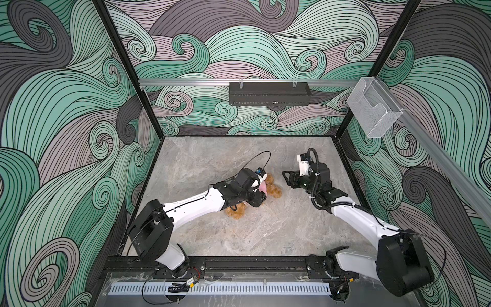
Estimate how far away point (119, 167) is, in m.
0.862
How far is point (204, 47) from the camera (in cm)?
85.5
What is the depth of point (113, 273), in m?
0.734
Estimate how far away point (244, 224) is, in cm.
86.8
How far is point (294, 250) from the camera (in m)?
0.794
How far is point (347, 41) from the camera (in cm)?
83.8
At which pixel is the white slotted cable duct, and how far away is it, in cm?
(322, 288), 70.8 cm
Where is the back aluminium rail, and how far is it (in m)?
(141, 82), 0.960 m
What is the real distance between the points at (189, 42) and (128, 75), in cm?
35.6
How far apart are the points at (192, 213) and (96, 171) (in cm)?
49.7
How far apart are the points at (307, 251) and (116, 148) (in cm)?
95.4
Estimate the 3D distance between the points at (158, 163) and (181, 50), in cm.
63.0
